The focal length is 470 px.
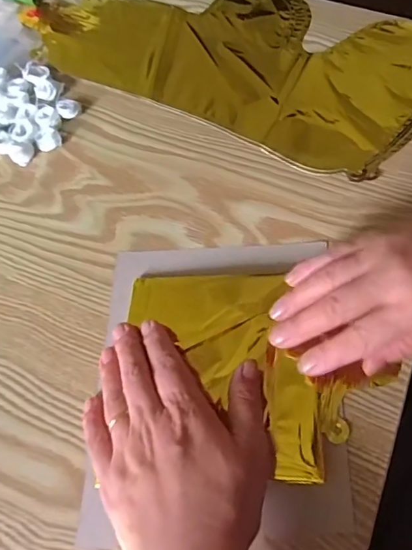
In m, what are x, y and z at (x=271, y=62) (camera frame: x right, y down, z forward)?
(0.066, -0.210, 0.437)

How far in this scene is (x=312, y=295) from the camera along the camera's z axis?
11.63 inches

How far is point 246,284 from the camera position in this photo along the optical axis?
1.131 ft

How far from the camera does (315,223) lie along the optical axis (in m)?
0.371

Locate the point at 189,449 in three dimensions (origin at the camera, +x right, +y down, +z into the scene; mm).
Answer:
(-5, 91, 271)

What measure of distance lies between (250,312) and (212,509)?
128 mm

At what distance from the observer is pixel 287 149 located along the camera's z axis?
1.312 feet

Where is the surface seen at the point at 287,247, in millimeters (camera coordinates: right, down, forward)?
(67, -24, 365)

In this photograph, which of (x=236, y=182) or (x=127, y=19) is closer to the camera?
(x=236, y=182)

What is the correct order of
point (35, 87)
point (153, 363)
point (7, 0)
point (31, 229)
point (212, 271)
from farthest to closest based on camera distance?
point (7, 0) > point (35, 87) > point (31, 229) > point (212, 271) > point (153, 363)

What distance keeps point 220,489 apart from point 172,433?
4.0cm

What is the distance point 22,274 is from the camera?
0.399 meters

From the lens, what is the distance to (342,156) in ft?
1.272

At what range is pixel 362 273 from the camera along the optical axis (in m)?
0.276

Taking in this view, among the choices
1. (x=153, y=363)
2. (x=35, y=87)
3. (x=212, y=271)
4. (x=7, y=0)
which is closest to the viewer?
(x=153, y=363)

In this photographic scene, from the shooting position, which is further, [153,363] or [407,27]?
[407,27]

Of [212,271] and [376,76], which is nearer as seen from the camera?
[212,271]

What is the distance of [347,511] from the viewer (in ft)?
0.947

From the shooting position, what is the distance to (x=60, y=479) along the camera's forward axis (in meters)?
0.334

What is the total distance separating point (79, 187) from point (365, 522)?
330mm

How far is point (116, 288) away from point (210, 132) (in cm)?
16.2

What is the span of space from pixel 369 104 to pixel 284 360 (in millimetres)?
256

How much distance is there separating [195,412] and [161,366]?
4.0cm
